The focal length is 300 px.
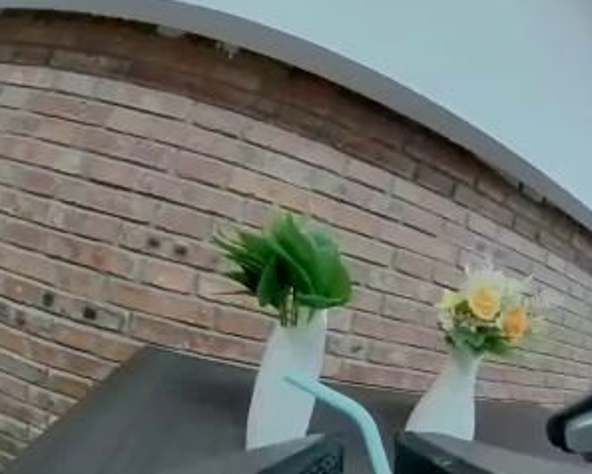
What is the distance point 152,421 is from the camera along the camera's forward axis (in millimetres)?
352

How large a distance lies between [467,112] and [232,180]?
55.6 centimetres

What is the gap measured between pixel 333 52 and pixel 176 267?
0.548 meters

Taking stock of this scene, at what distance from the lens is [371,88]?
0.654 metres

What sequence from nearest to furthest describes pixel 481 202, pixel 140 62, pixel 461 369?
pixel 461 369 → pixel 140 62 → pixel 481 202

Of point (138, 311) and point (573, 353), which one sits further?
point (573, 353)

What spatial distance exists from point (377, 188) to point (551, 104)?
1.973 ft

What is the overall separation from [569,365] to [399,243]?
891mm

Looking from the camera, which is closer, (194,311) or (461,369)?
(461,369)

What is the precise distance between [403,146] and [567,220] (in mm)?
695

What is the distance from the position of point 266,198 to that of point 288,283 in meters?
0.415

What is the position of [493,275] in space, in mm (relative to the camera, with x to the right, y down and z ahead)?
(263, 46, 344)

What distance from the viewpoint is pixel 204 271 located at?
2.153 feet

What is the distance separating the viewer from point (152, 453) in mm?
287

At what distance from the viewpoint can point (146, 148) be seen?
664 millimetres

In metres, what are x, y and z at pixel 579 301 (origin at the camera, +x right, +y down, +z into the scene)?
(1.048, 0.208, 0.793)

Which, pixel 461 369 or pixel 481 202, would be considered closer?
pixel 461 369

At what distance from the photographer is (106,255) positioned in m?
0.634

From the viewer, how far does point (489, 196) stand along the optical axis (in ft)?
2.504

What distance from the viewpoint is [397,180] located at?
728 mm

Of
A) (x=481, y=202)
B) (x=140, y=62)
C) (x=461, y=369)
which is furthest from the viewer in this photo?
(x=481, y=202)

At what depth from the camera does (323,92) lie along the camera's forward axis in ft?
2.363

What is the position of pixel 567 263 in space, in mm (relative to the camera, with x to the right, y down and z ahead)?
(949, 61, 794)
